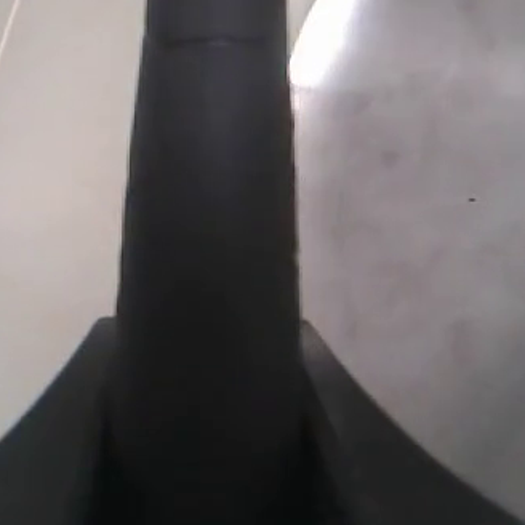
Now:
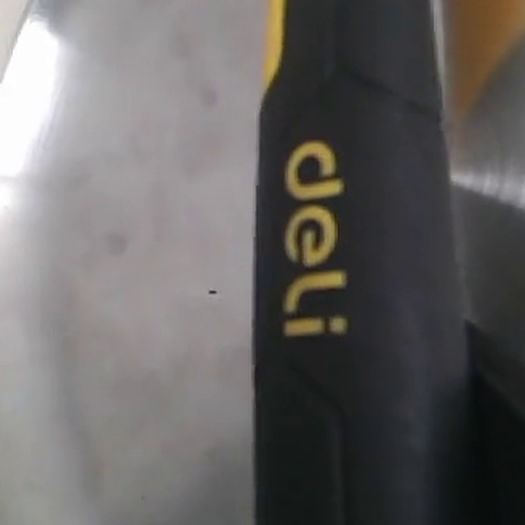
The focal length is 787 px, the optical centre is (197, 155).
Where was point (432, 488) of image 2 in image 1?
on the gripper
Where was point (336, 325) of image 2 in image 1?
moved
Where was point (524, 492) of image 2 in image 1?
on the gripper
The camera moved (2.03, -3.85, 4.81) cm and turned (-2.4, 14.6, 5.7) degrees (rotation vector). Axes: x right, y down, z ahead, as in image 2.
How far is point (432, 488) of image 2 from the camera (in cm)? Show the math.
Match in image 1: it moves with the camera, so can't triangulate
Estimated depth: about 8.2 cm
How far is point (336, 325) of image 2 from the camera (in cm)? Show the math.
Match in image 1: it moved, so can't triangulate
Estimated depth: about 8.7 cm
